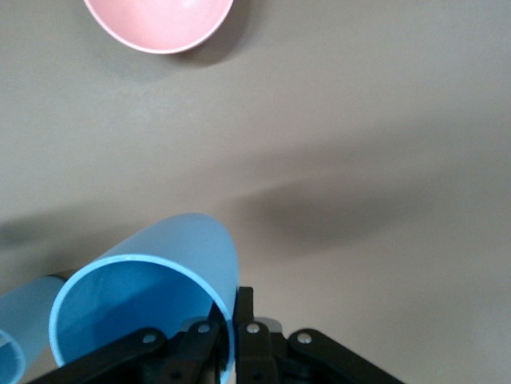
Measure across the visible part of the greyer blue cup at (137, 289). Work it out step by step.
Actual size ~ 7.0 cm
Endpoints: (65, 282), (234, 300)
Size in pixels = sqrt((234 - 65)**2 + (300 - 282)**2) = 170 px
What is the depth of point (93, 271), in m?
0.147
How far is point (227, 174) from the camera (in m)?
0.350
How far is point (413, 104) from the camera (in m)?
0.331
